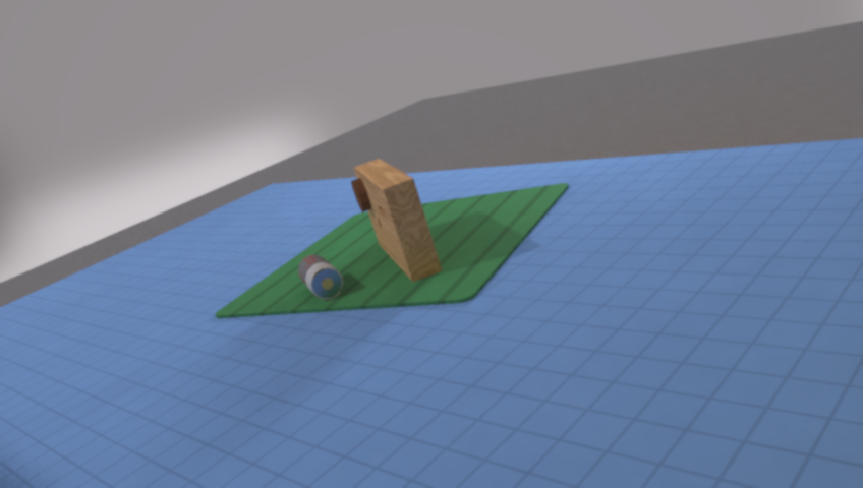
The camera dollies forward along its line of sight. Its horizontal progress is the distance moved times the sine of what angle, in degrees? 73°.
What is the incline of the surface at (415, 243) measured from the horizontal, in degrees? 90°.
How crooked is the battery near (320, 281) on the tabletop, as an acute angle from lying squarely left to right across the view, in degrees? 68°.
